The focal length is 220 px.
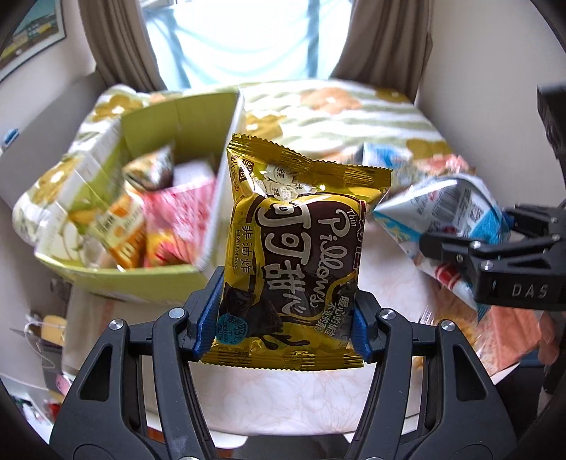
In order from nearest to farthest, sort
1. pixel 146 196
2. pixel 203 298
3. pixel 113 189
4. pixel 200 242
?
pixel 203 298 → pixel 200 242 → pixel 146 196 → pixel 113 189

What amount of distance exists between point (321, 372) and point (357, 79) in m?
1.442

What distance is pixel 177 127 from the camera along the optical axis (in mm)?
347

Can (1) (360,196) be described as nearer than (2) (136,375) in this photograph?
No

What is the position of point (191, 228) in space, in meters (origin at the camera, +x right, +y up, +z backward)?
(-0.099, -0.012, -0.222)

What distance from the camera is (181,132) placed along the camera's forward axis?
0.356 metres

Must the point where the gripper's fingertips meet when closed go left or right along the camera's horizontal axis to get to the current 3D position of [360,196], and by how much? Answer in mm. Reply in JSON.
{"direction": "right", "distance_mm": 35}

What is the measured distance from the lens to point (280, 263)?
0.081 m

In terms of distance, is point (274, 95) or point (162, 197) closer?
point (162, 197)

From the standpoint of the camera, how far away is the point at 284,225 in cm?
8.0

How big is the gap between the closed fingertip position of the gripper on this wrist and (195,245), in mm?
128

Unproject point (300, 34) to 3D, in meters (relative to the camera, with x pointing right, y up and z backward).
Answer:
(0.111, 1.159, -1.029)

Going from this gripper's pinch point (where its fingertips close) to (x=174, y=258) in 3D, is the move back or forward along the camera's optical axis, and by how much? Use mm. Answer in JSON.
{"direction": "forward", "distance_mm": 81}

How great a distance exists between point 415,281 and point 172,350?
0.914 ft

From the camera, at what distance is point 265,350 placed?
0.086 metres

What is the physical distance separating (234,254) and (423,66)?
1.483 metres

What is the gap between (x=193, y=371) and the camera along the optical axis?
0.183 meters

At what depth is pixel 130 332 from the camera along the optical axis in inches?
2.39

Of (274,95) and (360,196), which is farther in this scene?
(274,95)

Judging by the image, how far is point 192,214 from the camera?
0.230 metres

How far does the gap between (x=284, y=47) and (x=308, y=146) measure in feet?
3.197

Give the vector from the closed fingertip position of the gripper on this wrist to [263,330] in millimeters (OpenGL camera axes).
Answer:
(-8, -14, 45)

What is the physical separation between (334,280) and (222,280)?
5.0 centimetres

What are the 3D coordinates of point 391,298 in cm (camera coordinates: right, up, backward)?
(13.1, -9.8, -22.6)

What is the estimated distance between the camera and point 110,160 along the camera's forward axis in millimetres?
290

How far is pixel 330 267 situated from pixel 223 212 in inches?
4.45

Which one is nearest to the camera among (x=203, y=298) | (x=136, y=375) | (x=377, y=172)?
(x=136, y=375)
